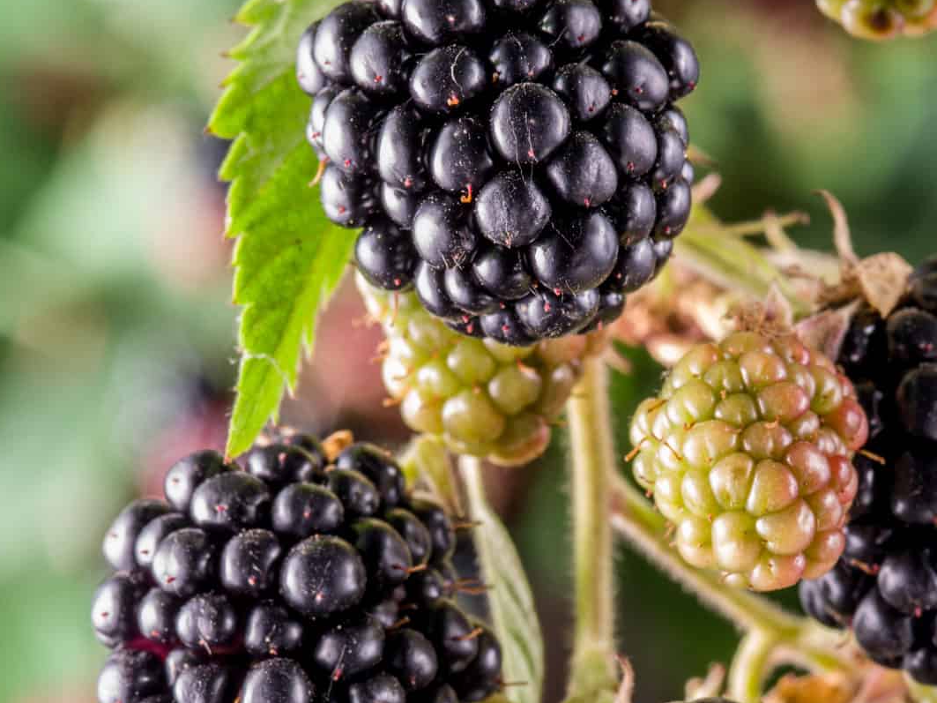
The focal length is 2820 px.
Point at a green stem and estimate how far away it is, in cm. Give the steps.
Position in the image: (721, 592)
Endpoints: (611, 508), (831, 664)
Size in pixels = √((831 - 611)² + (664 - 508)²) = 270 px
Actual size ≈ 1.6 cm
Distance = focal length · actual size / size in pixels = 2820 · 1.6 / 270 = 16.7 cm
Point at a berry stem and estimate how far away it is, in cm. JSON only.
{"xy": [591, 549], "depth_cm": 15.7}
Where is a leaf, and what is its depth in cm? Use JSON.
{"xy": [278, 104], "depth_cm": 14.7}
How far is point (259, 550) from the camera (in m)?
0.148
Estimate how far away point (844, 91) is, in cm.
32.4
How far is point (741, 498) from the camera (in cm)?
14.0
